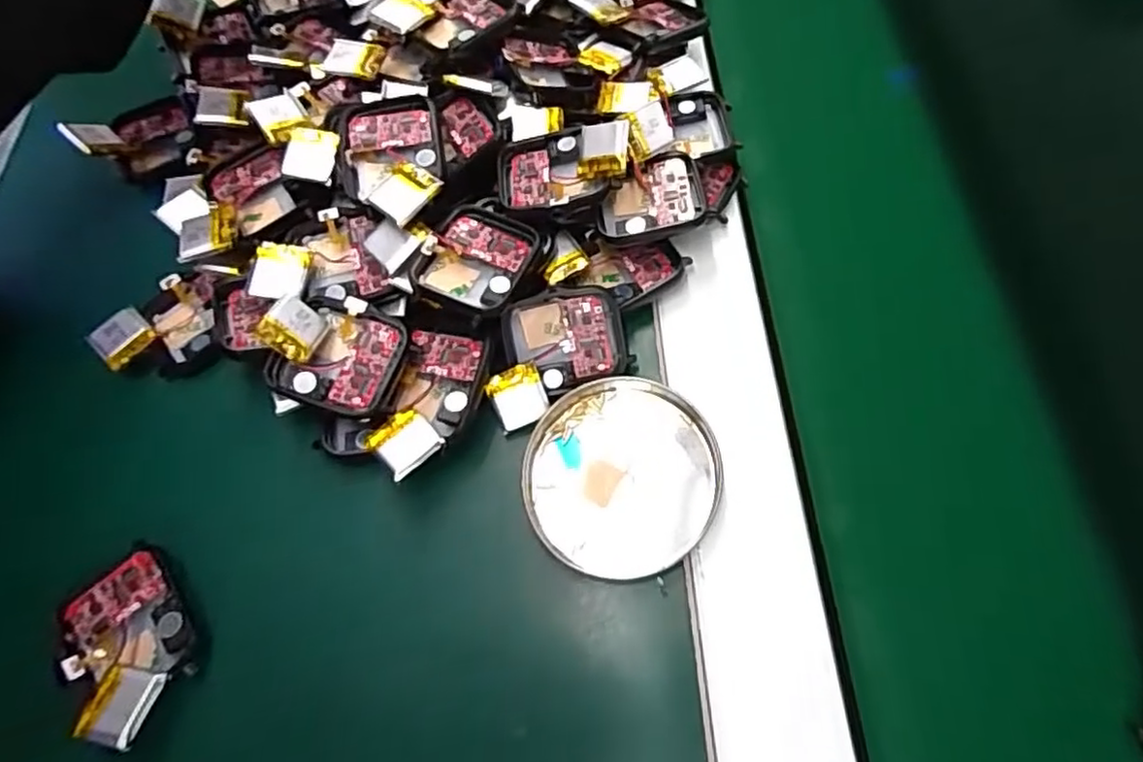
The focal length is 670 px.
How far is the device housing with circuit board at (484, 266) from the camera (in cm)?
24.2
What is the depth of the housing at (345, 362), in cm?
23.2
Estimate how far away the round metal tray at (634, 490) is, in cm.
23.1
